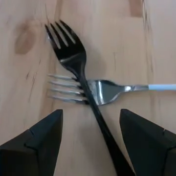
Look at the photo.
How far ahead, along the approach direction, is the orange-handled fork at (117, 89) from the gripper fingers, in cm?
2.4
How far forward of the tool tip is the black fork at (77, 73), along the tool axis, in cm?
3.1
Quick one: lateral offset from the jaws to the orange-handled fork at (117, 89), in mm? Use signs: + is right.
21
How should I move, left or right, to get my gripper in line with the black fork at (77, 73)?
left
